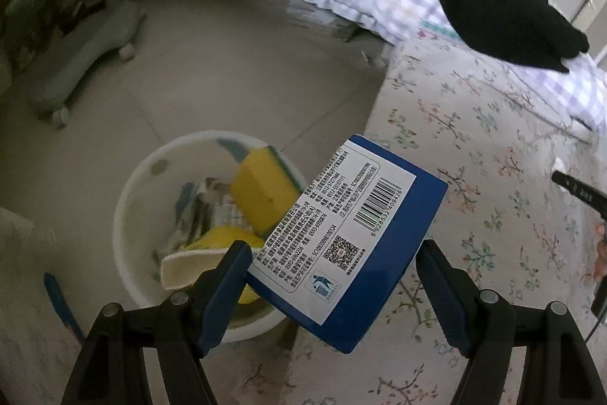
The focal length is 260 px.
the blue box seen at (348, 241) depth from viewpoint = 10 centimetres
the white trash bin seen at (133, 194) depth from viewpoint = 18 centimetres
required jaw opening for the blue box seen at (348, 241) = 5 centimetres
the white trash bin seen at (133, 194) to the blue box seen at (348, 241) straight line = 20 centimetres
